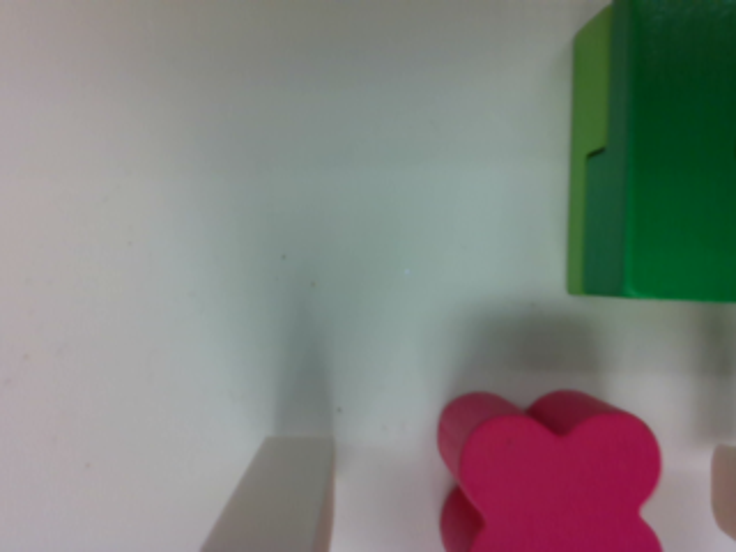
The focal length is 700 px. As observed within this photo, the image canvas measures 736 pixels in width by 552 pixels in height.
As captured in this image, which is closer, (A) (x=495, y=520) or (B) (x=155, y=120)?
(A) (x=495, y=520)

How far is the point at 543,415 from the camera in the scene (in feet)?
0.495

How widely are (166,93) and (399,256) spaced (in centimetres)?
6.2

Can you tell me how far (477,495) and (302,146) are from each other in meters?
0.082

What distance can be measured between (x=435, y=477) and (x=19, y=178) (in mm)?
113

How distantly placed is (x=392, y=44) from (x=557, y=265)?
0.205ft

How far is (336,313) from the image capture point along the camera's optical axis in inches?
6.24

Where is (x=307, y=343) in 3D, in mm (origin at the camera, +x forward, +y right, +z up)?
(158, -14, -16)

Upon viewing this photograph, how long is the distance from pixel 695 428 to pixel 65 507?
0.468 ft

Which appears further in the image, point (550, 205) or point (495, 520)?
point (550, 205)

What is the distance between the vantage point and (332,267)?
0.520 feet

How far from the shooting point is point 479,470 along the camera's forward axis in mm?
135

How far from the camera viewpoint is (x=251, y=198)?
6.18 inches

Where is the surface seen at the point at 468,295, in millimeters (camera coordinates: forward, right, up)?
(161, 22, -5)

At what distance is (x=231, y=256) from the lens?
0.157 metres

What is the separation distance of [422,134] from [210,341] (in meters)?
0.066

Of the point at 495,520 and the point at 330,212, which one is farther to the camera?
the point at 330,212

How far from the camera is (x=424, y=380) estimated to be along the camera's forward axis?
160 millimetres

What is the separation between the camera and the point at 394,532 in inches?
6.29

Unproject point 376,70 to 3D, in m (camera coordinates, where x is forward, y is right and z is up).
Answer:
(0.159, 0.001, 0.046)

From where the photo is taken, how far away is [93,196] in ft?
0.507
